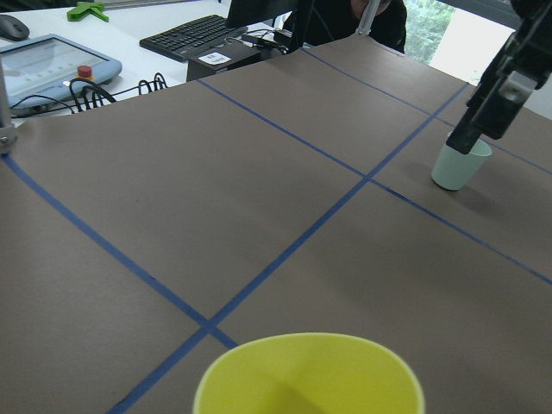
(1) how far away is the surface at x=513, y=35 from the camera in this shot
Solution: Approximately 0.309 meters.
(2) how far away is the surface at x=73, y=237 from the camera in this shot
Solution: Approximately 0.438 meters.
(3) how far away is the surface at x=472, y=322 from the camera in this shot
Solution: Approximately 0.485 meters.
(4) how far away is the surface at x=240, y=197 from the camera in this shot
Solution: Approximately 0.557 meters.
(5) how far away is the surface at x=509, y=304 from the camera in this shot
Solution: Approximately 0.525 meters.
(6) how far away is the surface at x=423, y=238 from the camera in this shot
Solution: Approximately 0.588 meters.
